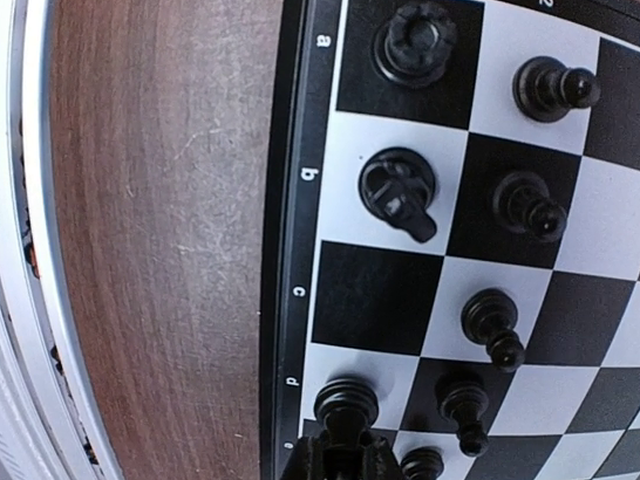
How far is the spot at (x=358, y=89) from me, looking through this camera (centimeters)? Roughly 8.6 centimeters.
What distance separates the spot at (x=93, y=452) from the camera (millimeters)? That's 184 millimeters.
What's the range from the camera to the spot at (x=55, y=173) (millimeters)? It's roughly 121 millimeters from the lens.
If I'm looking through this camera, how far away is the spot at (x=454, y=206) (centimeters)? Close to 9.2 centimeters.
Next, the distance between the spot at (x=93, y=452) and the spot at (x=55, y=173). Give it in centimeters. Roughly 16.4 centimeters.
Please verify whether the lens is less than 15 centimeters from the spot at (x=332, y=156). Yes.
